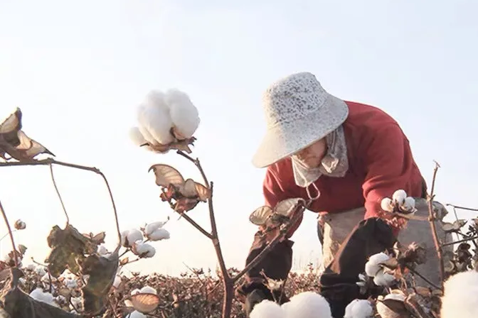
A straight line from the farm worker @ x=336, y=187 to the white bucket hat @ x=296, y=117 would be 1.2 feet long.
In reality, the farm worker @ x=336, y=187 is 1.5 feet wide.
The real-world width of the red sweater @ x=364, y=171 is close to 1.5 feet.
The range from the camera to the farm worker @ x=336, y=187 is 10.9 feet.
